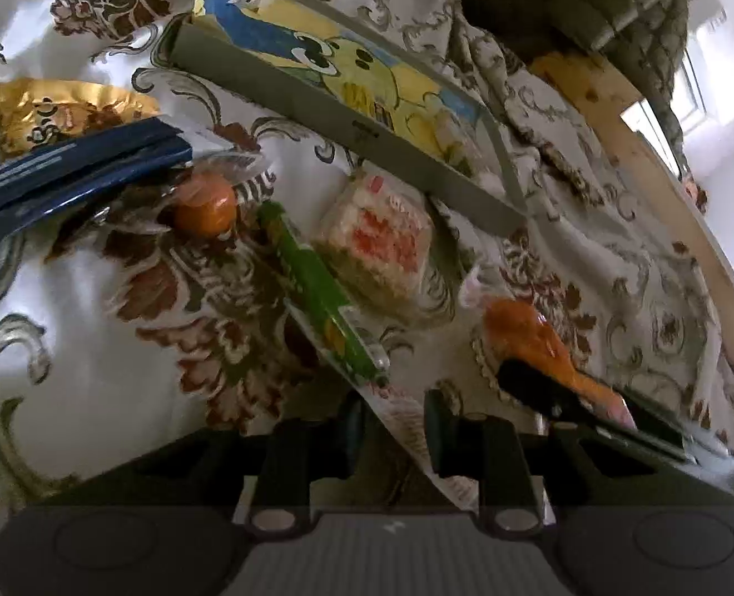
> the depth at the spot at pixel (x=492, y=148) (cm)?
About 47.2 centimeters
> the depth at the spot at pixel (x=301, y=107) (cm)?
About 28.5 centimeters
> the depth at the spot at pixel (x=348, y=4) (cm)?
About 49.7 centimeters
> the depth at the spot at pixel (x=138, y=433) (cm)?
About 11.8 centimeters
